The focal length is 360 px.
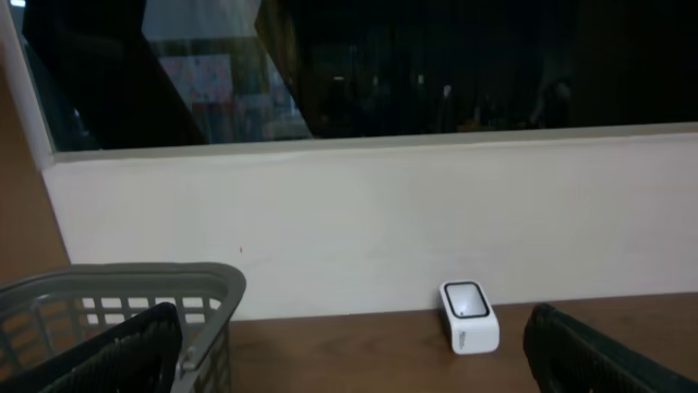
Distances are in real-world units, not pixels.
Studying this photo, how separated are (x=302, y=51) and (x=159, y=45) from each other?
262 mm

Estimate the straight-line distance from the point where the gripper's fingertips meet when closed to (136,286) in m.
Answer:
0.435

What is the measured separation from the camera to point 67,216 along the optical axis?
2.272 feet

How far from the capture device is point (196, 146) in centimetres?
70.0

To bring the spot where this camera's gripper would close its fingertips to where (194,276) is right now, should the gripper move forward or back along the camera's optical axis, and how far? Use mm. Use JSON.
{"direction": "forward", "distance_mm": 329}

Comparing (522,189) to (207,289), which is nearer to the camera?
(207,289)

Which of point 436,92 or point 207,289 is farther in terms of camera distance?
point 436,92

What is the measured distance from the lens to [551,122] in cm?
72.5

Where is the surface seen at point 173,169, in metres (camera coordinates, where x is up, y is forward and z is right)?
(0.052, 0.676, -0.340)

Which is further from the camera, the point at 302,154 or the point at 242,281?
the point at 302,154

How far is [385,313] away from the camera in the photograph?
779mm

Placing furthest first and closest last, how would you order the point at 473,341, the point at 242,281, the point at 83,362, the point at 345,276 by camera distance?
the point at 345,276
the point at 473,341
the point at 242,281
the point at 83,362

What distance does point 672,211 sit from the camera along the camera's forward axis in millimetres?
748

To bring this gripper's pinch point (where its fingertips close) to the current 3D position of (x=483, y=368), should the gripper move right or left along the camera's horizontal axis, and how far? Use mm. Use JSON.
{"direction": "right", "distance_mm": 234}

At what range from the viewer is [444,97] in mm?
697

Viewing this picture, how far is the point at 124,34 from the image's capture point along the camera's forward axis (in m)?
0.638

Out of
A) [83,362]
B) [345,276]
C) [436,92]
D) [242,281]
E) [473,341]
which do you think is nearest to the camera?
[83,362]

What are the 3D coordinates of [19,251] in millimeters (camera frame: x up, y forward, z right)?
(-95, 611, -580)

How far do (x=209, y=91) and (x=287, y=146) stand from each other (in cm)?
17.9

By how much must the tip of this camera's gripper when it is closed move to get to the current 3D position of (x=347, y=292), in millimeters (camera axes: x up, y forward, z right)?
(-172, 671, -8)

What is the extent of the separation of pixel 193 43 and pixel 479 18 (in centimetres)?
53.1

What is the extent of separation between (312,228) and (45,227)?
50.5cm

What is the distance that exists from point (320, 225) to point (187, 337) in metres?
0.333

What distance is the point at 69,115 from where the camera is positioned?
679 mm

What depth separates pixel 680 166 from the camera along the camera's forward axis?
0.719 metres

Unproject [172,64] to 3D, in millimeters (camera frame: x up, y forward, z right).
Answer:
(246, 656, -334)

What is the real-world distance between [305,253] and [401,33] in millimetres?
469
